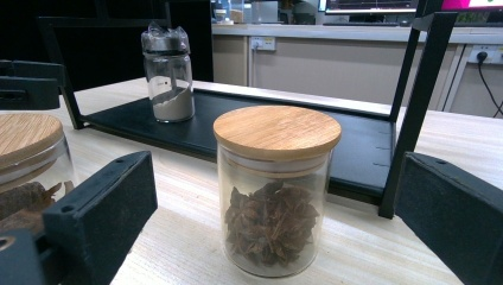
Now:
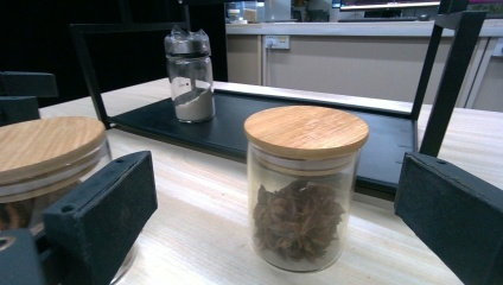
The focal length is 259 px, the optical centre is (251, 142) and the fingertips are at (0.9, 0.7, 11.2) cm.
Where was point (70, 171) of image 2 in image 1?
[19, 172]
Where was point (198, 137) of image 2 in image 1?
[176, 137]
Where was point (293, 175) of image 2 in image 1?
[265, 177]
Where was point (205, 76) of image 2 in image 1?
[184, 75]
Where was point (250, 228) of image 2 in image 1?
[223, 232]
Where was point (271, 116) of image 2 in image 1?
[241, 116]
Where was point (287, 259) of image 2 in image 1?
[259, 264]
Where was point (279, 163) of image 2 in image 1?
[247, 164]
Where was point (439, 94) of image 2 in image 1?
[412, 96]
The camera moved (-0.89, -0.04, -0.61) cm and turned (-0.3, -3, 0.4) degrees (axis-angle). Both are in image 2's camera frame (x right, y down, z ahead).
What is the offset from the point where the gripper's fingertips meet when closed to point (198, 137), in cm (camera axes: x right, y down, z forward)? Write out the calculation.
In image 1: (176, 137)
Lens distortion: small
Corrected for the turn = (176, 137) rotated by (0.3, 3, -0.4) degrees = (190, 136)
Parallax in x = 190 - 198 = -8 px, too small to triangulate
Depth ≈ 31.6 cm
Right of the camera = (x - centre x) * depth / focal length = (198 - 251) * 31.6 / 259 = -6.5 cm
Down from the camera = (y - centre y) * depth / focal length = (137 - 142) * 31.6 / 259 = -0.6 cm
From the fingertips = (right, down, depth) - fingertips = (-6.5, -0.6, 31.6) - (0.9, 0.7, 11.2) = (-7.4, -1.3, 20.4) cm
Between the fingers? no
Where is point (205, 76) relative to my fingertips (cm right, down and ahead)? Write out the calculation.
In image 1: (184, 75)
Lens distortion: small
Corrected for the turn = (184, 75) rotated by (0.3, 3, -0.4) degrees = (198, 75)
Parallax in x = 198 - 205 = -7 px, too small to triangulate
Depth ≈ 34.0 cm
Right of the camera = (x - centre x) * depth / focal length = (205 - 251) * 34.0 / 259 = -6.0 cm
Down from the camera = (y - centre y) * depth / focal length = (76 - 142) * 34.0 / 259 = -8.7 cm
From the fingertips = (right, down, depth) - fingertips = (-6.0, -8.7, 34.0) - (0.9, 0.7, 11.2) = (-6.9, -9.4, 22.8) cm
Between the fingers? no
